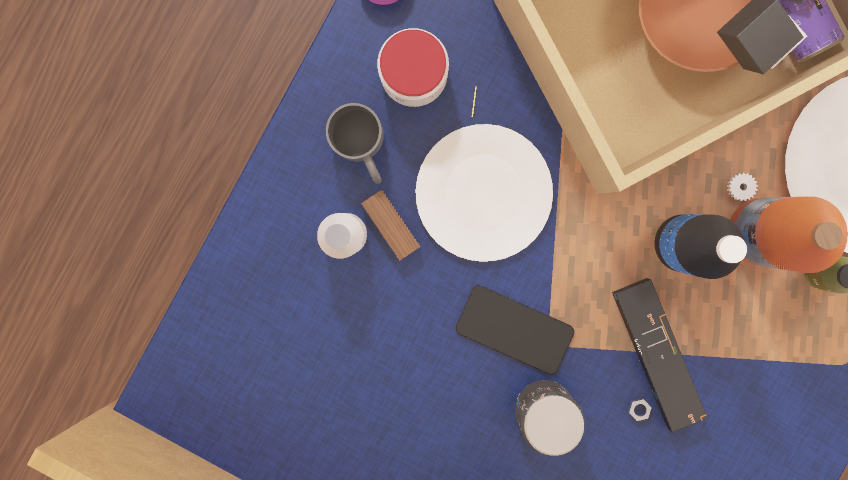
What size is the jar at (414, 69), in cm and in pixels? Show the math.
True size: about 9.5 cm
Edges: (401, 30), (426, 103)
Size in the image = sqrt((426 - 401)^2 + (103 - 30)^2) = 77 px
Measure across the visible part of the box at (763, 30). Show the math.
True size: about 8.0 cm
Edges: (735, 57), (785, 11)
Size in the image = sqrt((785 - 735)^2 + (57 - 11)^2) = 68 px
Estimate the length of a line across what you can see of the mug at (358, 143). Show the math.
True size: about 6.8 cm
Edges: (347, 159), (378, 118)
Size in the image = sqrt((378 - 347)^2 + (159 - 118)^2) = 51 px
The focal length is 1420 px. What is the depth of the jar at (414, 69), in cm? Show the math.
Distance from the camera = focal length * true size / size in the image = 1420 * 9.5 / 77 = 175.2 cm
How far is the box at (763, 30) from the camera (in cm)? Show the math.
Distance from the camera = focal length * true size / size in the image = 1420 * 8.0 / 68 = 167.1 cm
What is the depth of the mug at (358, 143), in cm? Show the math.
Distance from the camera = focal length * true size / size in the image = 1420 * 6.8 / 51 = 189.3 cm
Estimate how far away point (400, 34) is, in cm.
171.0
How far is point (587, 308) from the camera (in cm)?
185.3
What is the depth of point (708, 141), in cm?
162.9
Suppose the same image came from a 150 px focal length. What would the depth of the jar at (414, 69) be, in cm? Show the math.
Distance from the camera = focal length * true size / size in the image = 150 * 9.5 / 77 = 18.5 cm
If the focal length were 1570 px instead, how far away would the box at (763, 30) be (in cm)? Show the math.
Distance from the camera = focal length * true size / size in the image = 1570 * 8.0 / 68 = 184.7 cm
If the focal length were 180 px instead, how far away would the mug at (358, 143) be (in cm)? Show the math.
Distance from the camera = focal length * true size / size in the image = 180 * 6.8 / 51 = 24.0 cm
